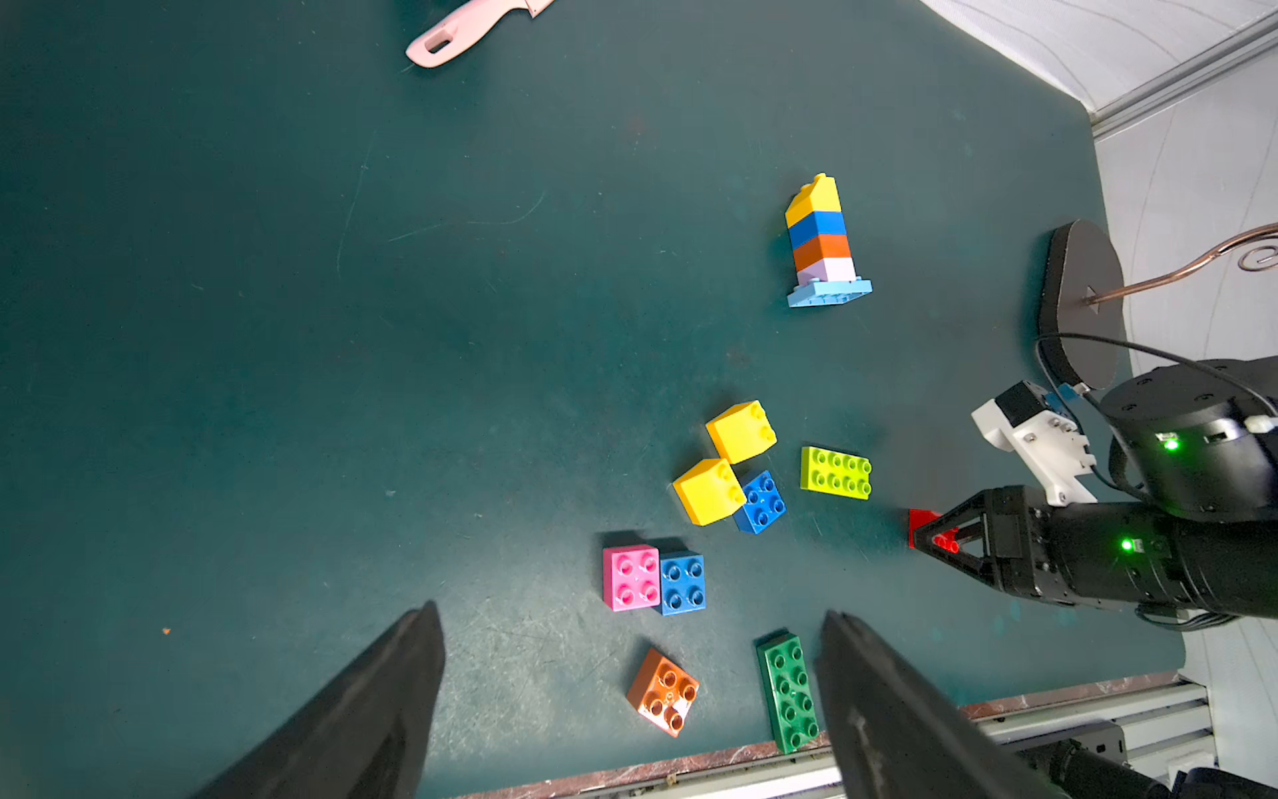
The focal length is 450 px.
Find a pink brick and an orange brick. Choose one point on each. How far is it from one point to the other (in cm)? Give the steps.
Pink brick: at (632, 564), depth ≈ 27.1 cm
Orange brick: at (663, 692), depth ≈ 27.0 cm
Difference in the image plane ≈ 7.4 cm
Depth difference = 27.1 - 27.0 = 0.1 cm
Total distance = √(difference in the image plane² + depth difference²) = √(7.4² + 0.1²) = 7.4 cm
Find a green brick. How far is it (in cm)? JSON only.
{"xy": [783, 667], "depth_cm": 30.7}
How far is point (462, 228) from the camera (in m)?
0.282
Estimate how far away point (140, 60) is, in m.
0.234
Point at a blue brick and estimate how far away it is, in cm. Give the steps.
Pixel: (761, 511)
Edges: (734, 520), (778, 491)
Apparent span = √((778 - 734)² + (520 - 491)²) = 53 px
Real span ≈ 3.7 cm
Distance from the camera = focal length · real span / apparent span = 450 · 3.7 / 53 = 31.4 cm
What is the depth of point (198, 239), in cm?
23.2
